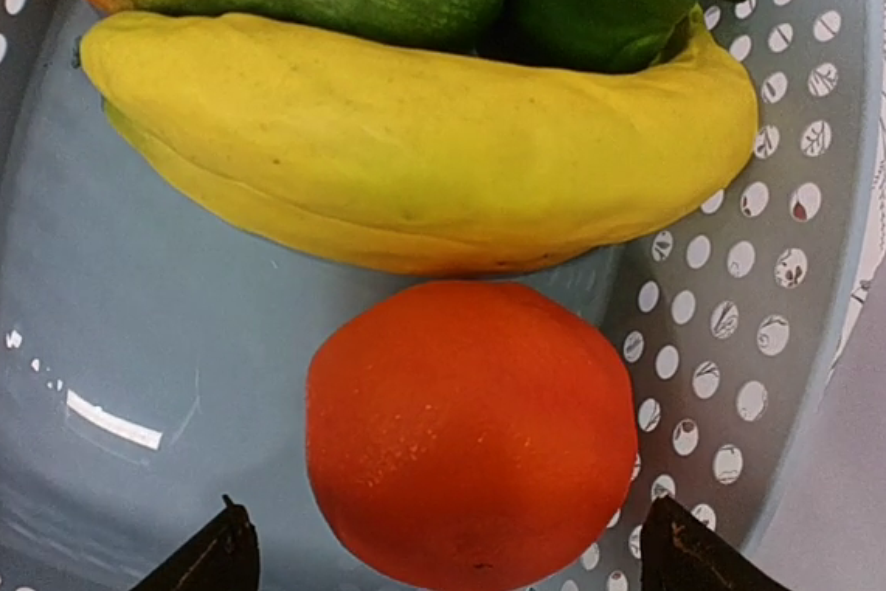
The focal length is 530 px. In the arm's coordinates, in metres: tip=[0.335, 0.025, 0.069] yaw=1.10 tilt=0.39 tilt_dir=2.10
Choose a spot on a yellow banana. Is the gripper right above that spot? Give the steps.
Yellow banana: at (340, 148)
Spot straight below the gripper: (448, 531)
Offset right in the image ≈ -0.016 m
Offset up in the image ≈ 0.071 m
Image right, in the arm's axes = (cos(yaw), sin(yaw)) = (cos(1.10), sin(1.10)) = (0.454, 0.891)
Image up, in the arm's axes = (-sin(yaw), cos(yaw)) = (-0.891, 0.454)
Move = offset right × image right + offset up × image up = -0.016 × (0.454, 0.891) + 0.071 × (-0.891, 0.454) = (-0.071, 0.018) m
Goal = tip + move = (0.335, 0.025) + (-0.071, 0.018) = (0.264, 0.043) m
Distance to move = √((-0.071)² + 0.018²) = 0.073 m
Lined up (within 0.02 m)? 0.073 ≥ 0.02, so no
